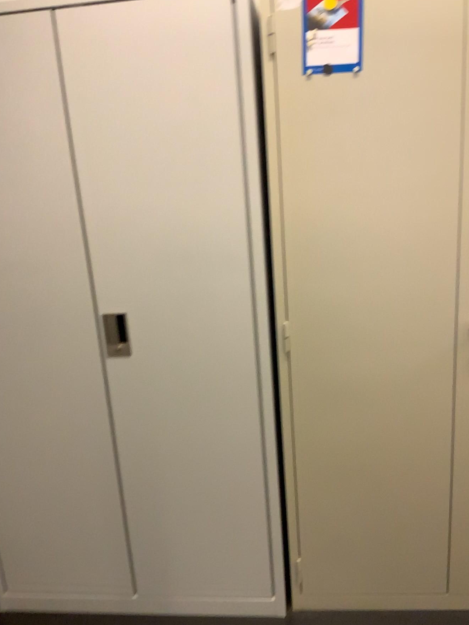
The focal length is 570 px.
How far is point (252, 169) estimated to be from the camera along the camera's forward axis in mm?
1516

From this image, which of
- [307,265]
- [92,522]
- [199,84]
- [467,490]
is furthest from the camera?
[92,522]

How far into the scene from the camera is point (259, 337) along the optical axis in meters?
1.72

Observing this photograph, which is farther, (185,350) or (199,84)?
(185,350)

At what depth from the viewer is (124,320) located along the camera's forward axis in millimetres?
1656

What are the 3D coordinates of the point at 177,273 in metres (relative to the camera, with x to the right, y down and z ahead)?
(-0.16, -0.11, 1.59)

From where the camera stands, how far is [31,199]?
1.59 metres

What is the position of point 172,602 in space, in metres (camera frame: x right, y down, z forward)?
(-0.21, 0.96, 1.87)

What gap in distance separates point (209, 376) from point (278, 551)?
2.07ft

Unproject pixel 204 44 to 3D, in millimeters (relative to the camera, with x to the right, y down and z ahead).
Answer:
(-77, -678, 1443)

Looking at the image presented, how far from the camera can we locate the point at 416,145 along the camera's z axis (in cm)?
148

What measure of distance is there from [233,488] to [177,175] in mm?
959

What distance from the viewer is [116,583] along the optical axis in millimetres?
1892

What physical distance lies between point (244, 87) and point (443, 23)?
1.68ft

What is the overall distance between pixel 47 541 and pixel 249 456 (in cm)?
76

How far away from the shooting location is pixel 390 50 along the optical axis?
1426 mm

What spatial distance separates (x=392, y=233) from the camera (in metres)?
1.54

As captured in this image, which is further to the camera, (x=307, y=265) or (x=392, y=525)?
(x=392, y=525)

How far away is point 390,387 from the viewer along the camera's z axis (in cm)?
166

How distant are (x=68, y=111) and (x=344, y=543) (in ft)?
5.02

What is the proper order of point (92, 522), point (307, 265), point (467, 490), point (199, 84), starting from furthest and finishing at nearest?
point (92, 522), point (467, 490), point (307, 265), point (199, 84)

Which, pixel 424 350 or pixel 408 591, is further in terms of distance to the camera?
pixel 408 591

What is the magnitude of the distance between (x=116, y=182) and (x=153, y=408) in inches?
26.3
